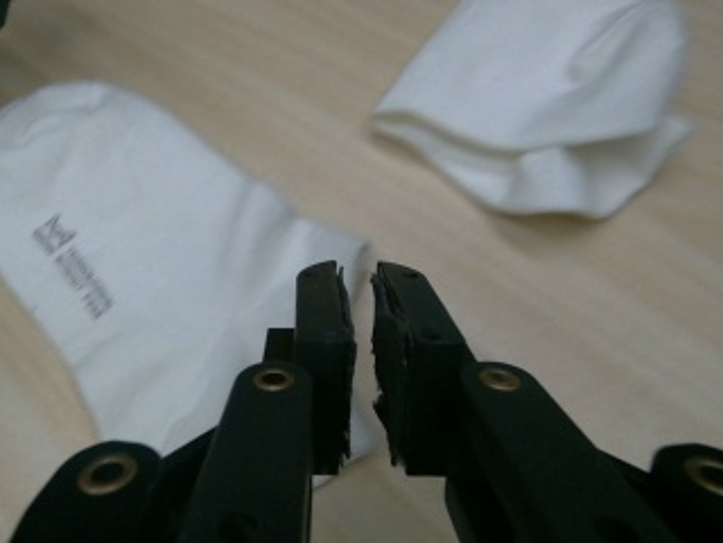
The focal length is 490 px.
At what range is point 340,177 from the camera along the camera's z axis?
0.162 metres

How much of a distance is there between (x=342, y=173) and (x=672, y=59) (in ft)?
0.340

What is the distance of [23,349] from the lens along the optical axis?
13.2 centimetres

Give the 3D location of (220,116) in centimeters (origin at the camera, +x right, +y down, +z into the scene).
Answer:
(-5.1, -5.6, 17.4)

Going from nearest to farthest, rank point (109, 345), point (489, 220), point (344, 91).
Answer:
point (109, 345), point (489, 220), point (344, 91)

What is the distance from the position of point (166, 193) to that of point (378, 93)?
3.29 inches

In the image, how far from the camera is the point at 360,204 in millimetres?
156

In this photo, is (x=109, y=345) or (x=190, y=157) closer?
(x=109, y=345)

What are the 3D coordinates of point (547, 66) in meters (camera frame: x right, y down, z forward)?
(0.061, -0.068, 0.168)

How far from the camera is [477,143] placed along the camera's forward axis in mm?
162

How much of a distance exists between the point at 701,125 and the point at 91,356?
20.5cm

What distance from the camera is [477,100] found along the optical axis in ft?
0.536

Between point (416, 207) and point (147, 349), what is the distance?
9.1 cm

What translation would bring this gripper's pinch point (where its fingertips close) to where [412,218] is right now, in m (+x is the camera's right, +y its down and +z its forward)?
(0.018, -0.023, 0.041)

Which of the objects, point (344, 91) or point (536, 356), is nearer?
point (536, 356)

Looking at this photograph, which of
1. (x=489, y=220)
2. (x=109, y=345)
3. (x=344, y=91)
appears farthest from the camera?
(x=344, y=91)

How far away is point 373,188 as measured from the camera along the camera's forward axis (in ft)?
0.523

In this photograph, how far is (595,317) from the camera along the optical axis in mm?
139

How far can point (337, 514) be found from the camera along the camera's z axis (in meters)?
0.114

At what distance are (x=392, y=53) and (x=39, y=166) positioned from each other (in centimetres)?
13.6

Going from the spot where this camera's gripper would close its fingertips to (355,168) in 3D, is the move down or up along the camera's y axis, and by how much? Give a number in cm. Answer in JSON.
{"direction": "up", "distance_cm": 4.0}

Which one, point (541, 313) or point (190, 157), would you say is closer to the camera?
point (541, 313)

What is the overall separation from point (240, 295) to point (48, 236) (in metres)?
0.069

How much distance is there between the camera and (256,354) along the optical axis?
0.123m

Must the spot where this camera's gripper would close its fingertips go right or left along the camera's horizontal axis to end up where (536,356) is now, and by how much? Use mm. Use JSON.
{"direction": "right", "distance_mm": 48}

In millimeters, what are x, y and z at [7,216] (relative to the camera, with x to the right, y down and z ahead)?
(-118, -19, 152)

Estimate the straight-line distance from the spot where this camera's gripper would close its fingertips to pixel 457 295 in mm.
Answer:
41
